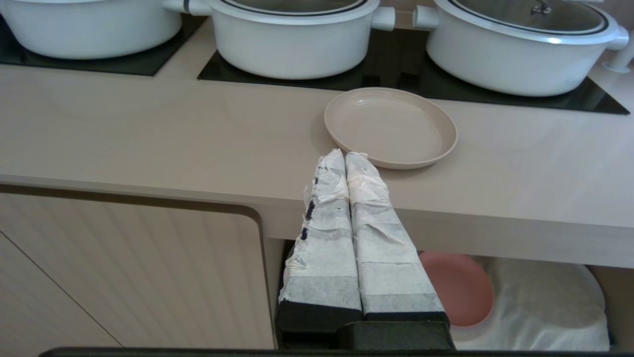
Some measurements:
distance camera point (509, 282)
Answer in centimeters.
78.7 cm from the camera.
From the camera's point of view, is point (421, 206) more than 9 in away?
Yes
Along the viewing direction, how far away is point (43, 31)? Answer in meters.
Maybe 0.571 m.
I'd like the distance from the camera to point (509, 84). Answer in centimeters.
Looks like 58.3 cm.
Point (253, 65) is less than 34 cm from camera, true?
No
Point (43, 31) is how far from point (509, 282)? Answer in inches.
The distance is about 43.6 in.
